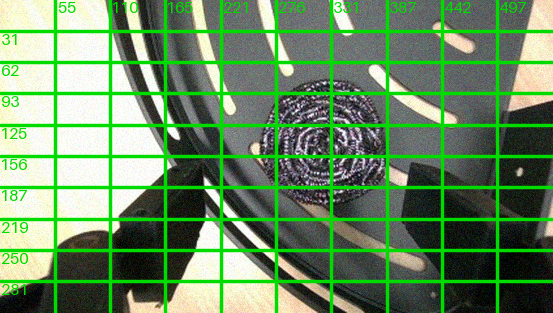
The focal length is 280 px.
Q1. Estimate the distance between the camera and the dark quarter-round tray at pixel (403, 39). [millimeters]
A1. 154 millimeters.

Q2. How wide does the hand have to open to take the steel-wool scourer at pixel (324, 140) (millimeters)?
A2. 55 millimeters.

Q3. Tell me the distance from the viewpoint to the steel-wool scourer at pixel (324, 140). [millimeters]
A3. 122 millimeters.

